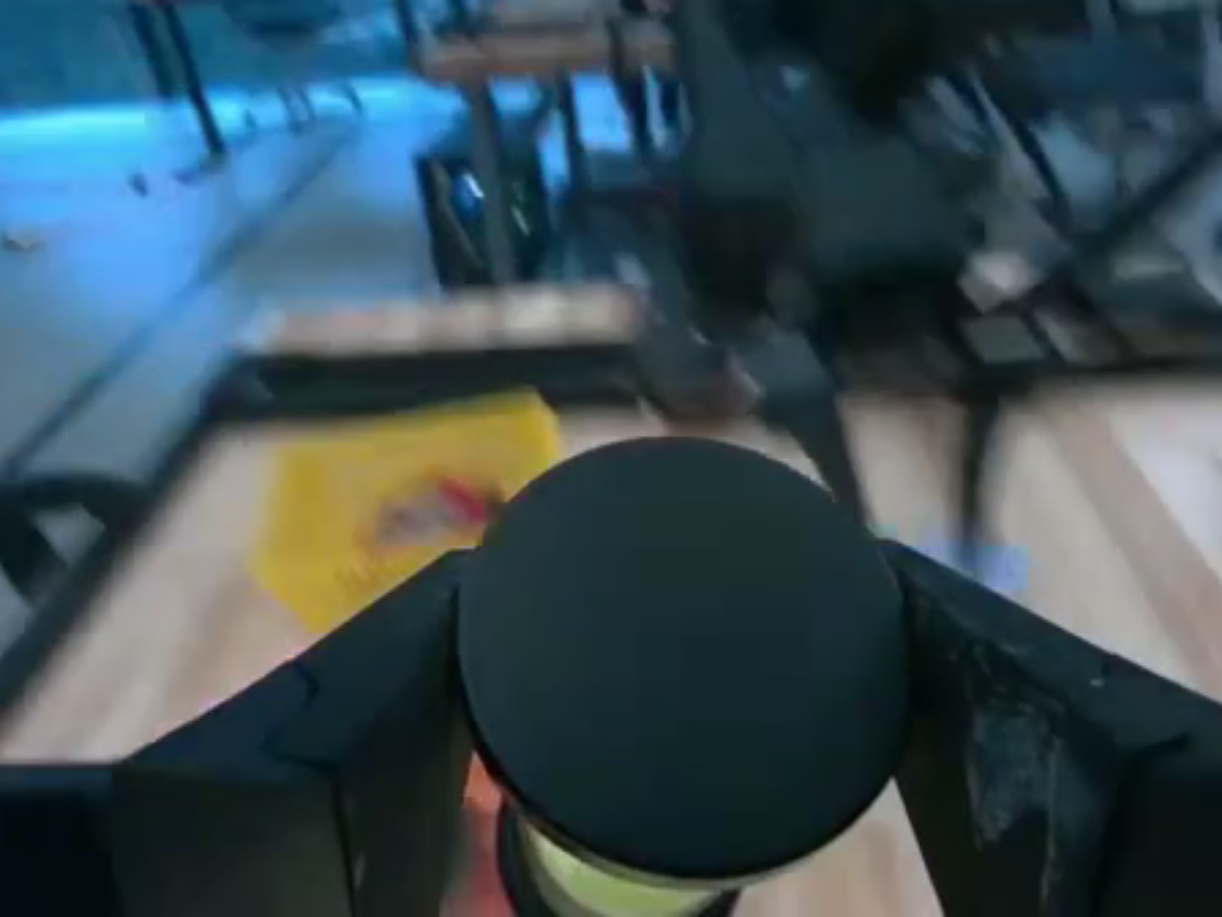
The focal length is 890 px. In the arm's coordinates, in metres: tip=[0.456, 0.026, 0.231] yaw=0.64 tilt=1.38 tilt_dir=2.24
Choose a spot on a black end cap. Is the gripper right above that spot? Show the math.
Black end cap: pixel (541, 656)
Going straight down, the gripper lands at: (679, 588)
Offset right in the image ≈ -0.014 m
Offset up in the image ≈ -0.022 m
Image right, in the arm's axes = (cos(yaw), sin(yaw)) = (cos(0.64), sin(0.64)) = (0.802, 0.597)
Image up, in the arm's axes = (-sin(yaw), cos(yaw)) = (-0.597, 0.802)
Move = offset right * image right + offset up * image up = -0.014 * (0.802, 0.597) + (-0.022) * (-0.597, 0.802) = (0.002, -0.026) m
Target = tip + move = (0.456, 0.026) + (0.002, -0.026) = (0.458, 0.000) m
Length of the move = sqrt(0.002^2 + (-0.026)^2) = 0.026 m
Lined up (within 0.02 m)? 0.026 >= 0.02, so no
